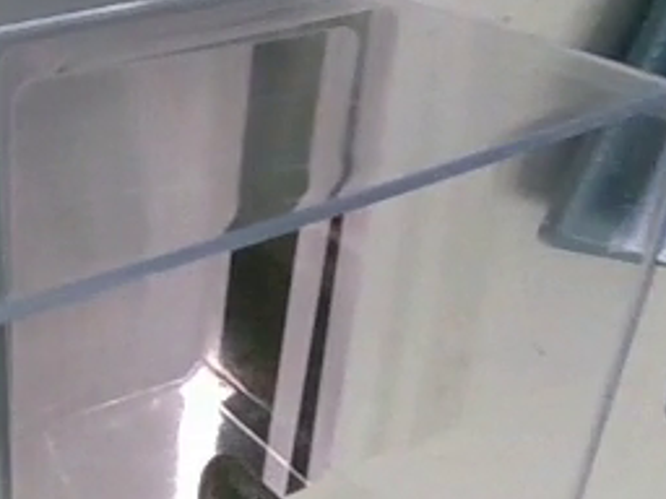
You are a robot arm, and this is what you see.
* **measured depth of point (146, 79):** 15.8 centimeters
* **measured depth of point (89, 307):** 17.0 centimeters
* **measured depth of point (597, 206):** 24.0 centimeters
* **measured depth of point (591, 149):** 23.7 centimeters
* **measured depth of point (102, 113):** 15.6 centimeters
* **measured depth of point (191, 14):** 16.2 centimeters
